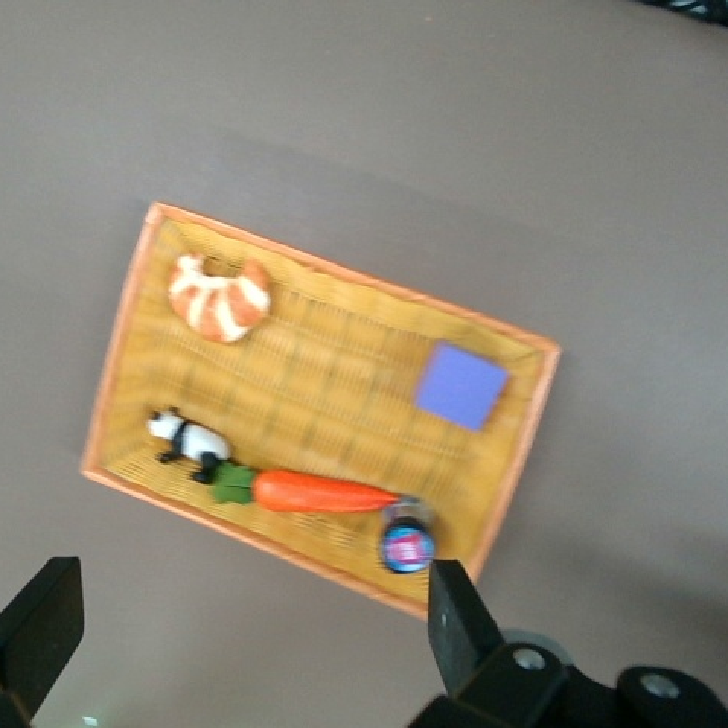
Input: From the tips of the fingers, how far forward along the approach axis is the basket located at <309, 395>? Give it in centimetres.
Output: About 44.5 centimetres
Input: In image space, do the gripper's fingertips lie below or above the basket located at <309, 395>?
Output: Below
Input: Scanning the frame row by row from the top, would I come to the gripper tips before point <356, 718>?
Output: Yes
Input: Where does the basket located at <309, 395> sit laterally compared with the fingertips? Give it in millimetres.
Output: Right: 27 millimetres
